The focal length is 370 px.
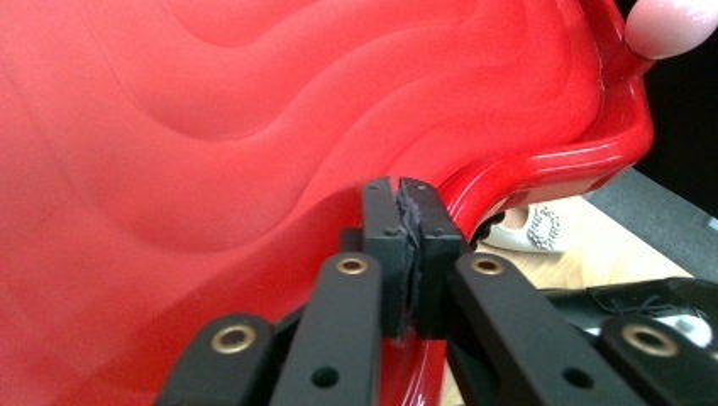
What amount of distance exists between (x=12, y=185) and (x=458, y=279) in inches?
3.70

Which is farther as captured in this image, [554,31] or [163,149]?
[554,31]

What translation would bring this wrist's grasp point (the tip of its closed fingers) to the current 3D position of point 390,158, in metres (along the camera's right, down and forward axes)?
(0.001, -0.017, 0.012)

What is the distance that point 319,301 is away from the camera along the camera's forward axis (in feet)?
0.203

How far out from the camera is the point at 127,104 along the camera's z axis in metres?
0.089

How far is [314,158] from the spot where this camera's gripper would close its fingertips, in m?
0.028

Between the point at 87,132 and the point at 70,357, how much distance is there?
5.0 cm

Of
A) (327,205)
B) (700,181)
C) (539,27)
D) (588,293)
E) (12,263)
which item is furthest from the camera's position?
(700,181)

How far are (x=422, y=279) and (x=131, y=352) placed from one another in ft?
0.229

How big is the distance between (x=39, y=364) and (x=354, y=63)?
0.114 m

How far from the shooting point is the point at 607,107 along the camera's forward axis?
6.94 inches

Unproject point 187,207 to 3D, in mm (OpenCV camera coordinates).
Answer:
(-44, 1, 94)

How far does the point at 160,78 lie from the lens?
92mm

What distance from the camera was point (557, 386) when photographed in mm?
47

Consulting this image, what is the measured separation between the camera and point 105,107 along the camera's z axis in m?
0.086

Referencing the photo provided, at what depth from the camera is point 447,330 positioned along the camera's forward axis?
0.267 ft

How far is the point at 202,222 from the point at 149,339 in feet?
0.099

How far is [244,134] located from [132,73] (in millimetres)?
30

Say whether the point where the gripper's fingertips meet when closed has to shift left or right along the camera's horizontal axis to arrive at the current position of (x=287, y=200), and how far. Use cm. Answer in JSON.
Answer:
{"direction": "left", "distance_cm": 3.1}

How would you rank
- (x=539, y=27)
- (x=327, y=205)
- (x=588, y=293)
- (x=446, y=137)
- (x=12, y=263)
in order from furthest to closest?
(x=588, y=293) > (x=539, y=27) > (x=446, y=137) > (x=327, y=205) > (x=12, y=263)

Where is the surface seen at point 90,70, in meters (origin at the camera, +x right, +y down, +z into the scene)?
(-0.063, -0.031, 0.086)

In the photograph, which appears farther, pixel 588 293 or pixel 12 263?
pixel 588 293

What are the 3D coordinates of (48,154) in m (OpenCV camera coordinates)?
(-0.069, -0.011, 0.081)

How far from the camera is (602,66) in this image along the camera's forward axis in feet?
0.605

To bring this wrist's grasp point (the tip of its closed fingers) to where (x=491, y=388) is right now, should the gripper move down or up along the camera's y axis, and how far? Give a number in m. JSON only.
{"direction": "down", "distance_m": 0.031}

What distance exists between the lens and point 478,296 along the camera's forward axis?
6.4 centimetres
